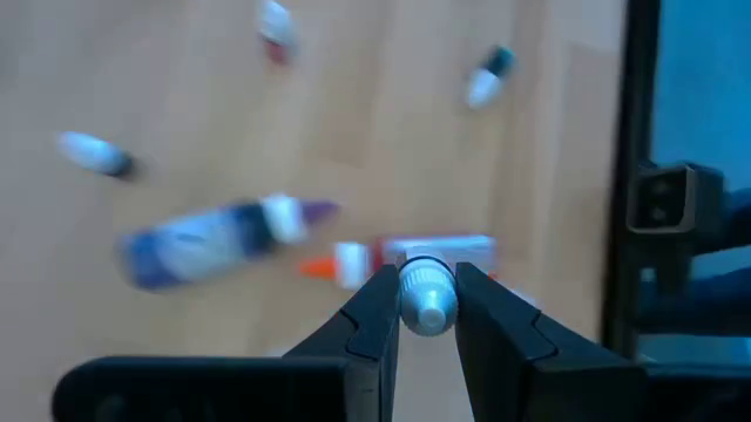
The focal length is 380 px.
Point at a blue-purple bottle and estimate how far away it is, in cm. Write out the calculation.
Pixel: (183, 251)
Edge pixels: (128, 269), (330, 202)
Span in pixels = sqrt((330 - 128)^2 + (269 - 202)^2) = 213 px
Physical span ≈ 11.9 cm
Distance = focal length * physical span / span in pixels = 380 * 11.9 / 213 = 21.2 cm
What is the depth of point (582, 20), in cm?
30.2
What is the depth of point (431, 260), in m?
0.105
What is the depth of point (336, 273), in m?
0.229
